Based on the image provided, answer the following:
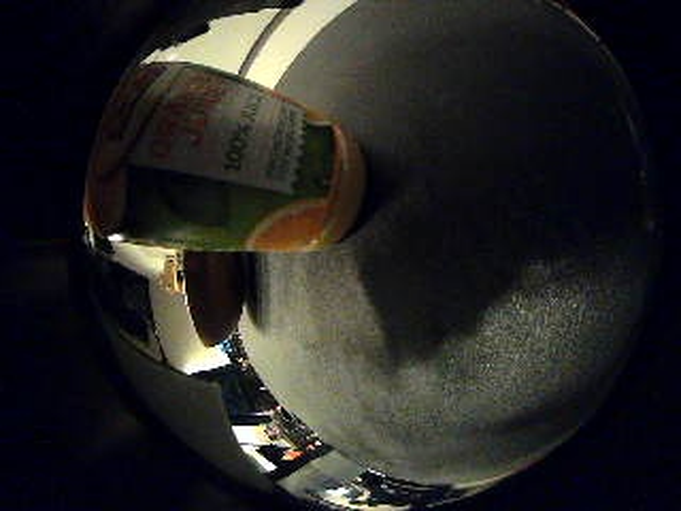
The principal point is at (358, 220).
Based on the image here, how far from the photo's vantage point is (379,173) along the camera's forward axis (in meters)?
0.08

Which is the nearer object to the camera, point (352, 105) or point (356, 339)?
point (356, 339)

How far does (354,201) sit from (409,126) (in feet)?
0.15

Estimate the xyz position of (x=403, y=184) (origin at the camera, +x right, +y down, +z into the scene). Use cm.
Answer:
(1.4, -1.4, 7.1)

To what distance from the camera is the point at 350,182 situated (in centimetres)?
7.1

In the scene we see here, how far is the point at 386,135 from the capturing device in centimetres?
8.1

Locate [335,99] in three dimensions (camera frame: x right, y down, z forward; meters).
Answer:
(-0.032, -0.102, 0.122)

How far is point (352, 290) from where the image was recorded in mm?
80

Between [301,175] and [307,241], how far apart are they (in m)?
0.03

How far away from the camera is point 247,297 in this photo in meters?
0.23

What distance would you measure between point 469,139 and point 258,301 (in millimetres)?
290

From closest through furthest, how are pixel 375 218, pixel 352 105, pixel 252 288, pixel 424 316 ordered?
1. pixel 424 316
2. pixel 375 218
3. pixel 352 105
4. pixel 252 288

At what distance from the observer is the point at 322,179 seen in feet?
0.20

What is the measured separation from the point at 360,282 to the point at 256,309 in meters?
0.24

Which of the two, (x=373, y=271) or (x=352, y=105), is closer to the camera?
(x=373, y=271)

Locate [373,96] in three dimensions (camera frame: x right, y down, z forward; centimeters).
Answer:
(0.1, -7.8, 9.2)

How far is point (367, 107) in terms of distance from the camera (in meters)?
0.09

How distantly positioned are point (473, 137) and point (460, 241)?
1.61 inches

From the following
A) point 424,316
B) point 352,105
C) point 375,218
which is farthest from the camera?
point 352,105

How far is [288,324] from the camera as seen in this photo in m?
0.12

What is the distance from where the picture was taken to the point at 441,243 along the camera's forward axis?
57 millimetres

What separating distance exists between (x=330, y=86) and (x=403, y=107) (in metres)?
0.11

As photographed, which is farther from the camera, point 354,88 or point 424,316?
point 354,88
